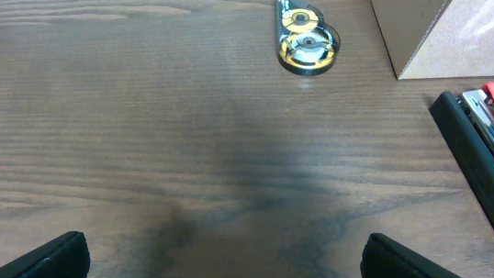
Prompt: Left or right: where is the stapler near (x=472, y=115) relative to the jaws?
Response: The lateral correction needed for the stapler near (x=472, y=115) is to the right.

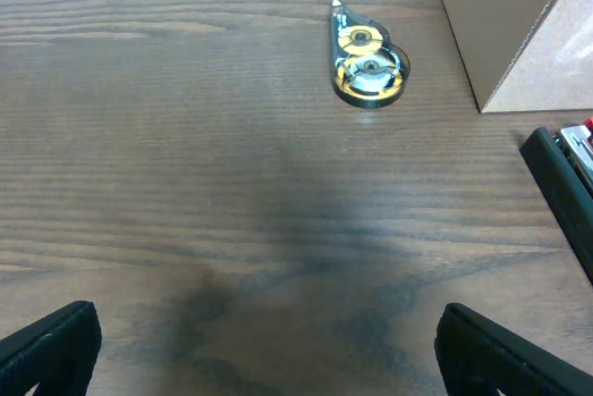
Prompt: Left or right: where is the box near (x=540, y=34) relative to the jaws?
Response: The lateral correction needed for the box near (x=540, y=34) is to the right.

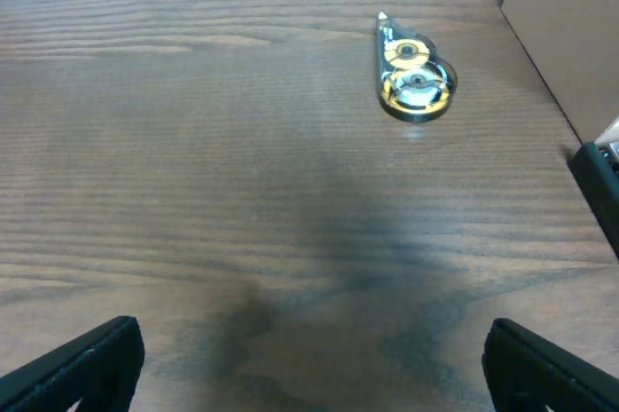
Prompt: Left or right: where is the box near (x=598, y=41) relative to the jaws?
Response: The lateral correction needed for the box near (x=598, y=41) is to the right.

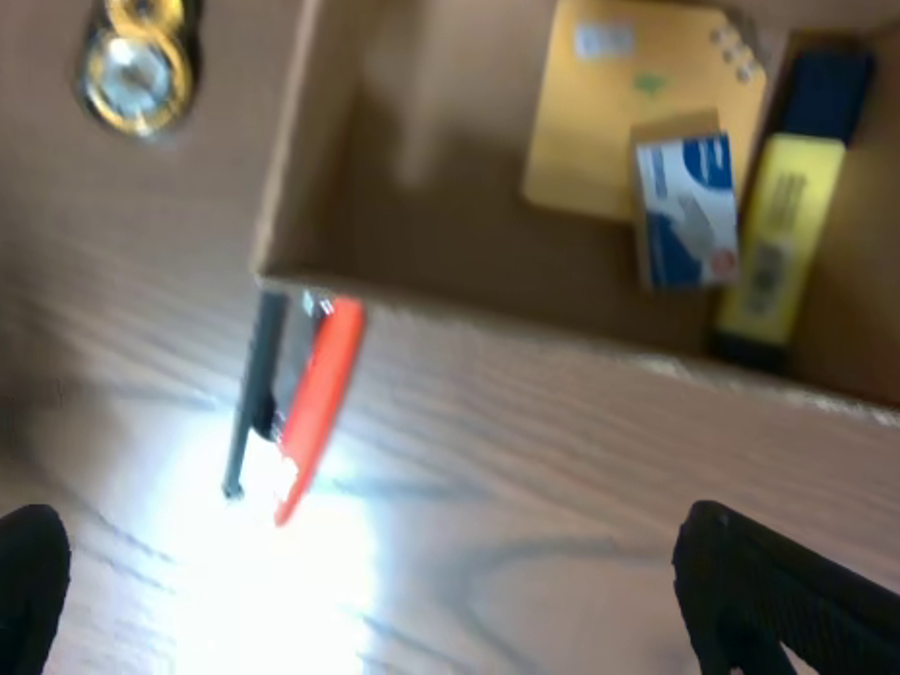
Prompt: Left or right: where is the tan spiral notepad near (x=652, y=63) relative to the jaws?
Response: The lateral correction needed for the tan spiral notepad near (x=652, y=63) is to the right.

